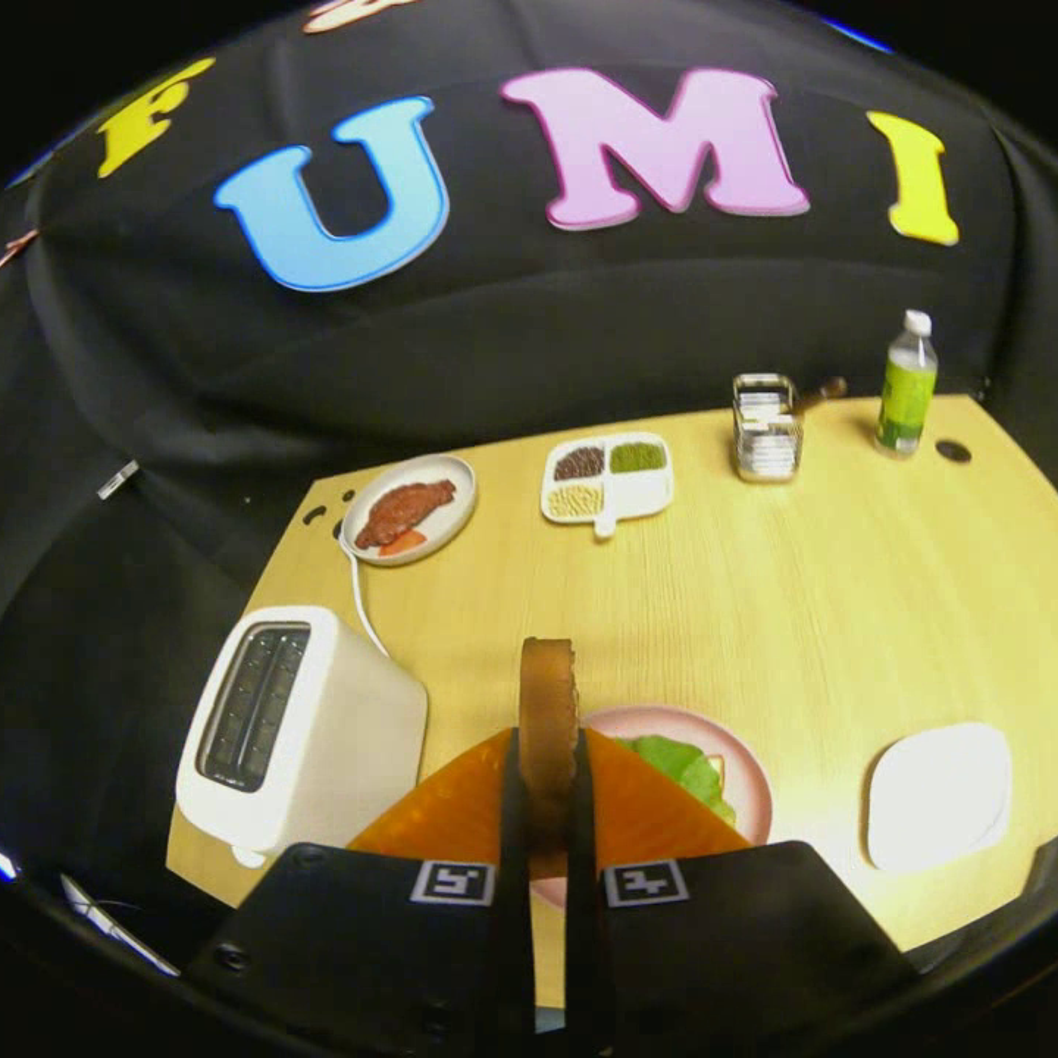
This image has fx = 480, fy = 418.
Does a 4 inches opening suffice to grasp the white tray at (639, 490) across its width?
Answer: Nope
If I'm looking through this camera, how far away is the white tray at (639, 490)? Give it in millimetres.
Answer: It's about 535 millimetres away.
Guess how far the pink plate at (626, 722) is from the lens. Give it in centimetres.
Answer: Estimated at 34.7 centimetres.
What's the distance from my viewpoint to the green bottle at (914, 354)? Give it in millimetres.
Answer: Roughly 386 millimetres from the viewpoint.
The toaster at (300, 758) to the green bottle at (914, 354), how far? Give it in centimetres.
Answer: Around 69.0 centimetres.
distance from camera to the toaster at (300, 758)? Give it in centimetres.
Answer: The camera is 22.7 centimetres from the toaster at (300, 758).
